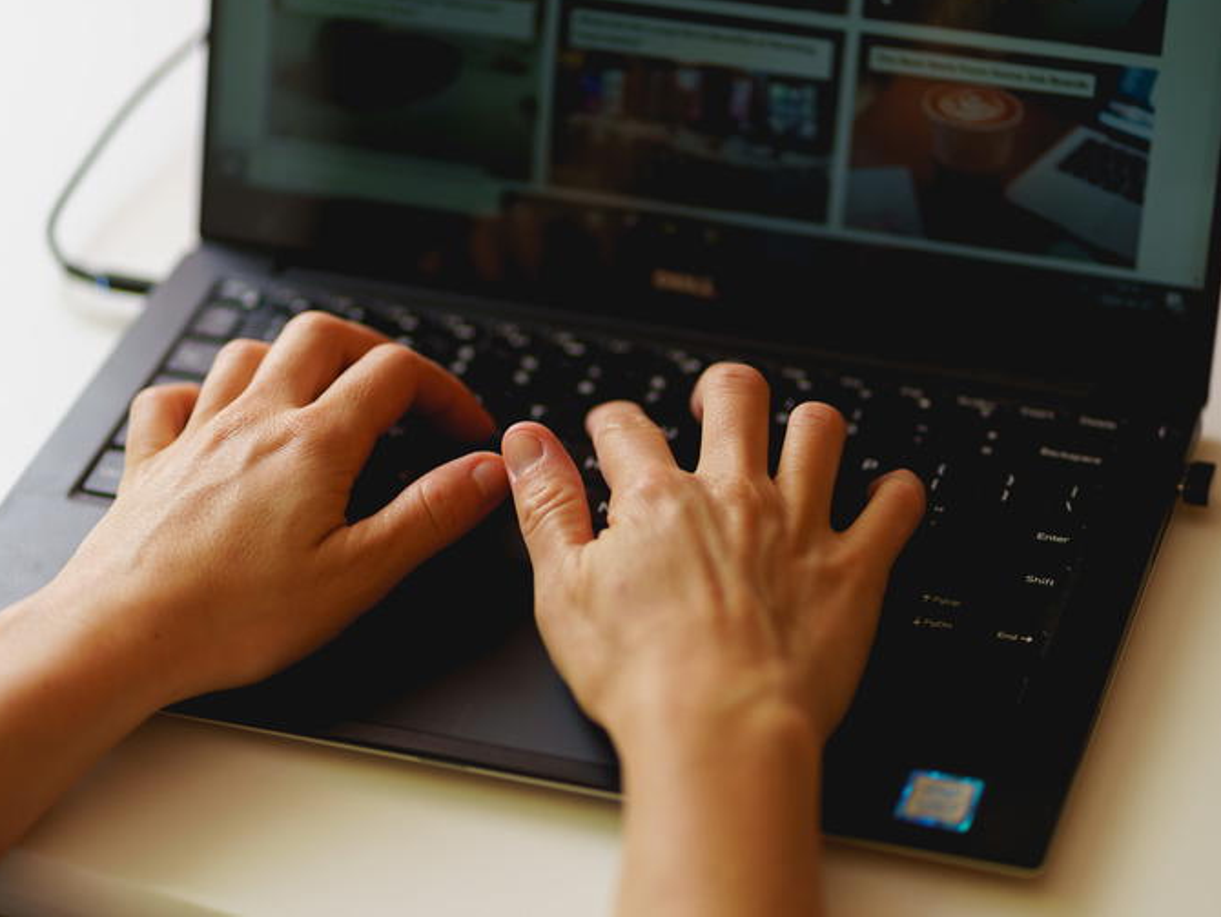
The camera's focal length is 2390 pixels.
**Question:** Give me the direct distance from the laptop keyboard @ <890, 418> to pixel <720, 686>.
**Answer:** About 13.6 centimeters.

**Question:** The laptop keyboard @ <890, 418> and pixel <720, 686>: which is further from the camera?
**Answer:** The laptop keyboard @ <890, 418>.

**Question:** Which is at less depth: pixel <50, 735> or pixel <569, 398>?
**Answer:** Pixel <50, 735>.

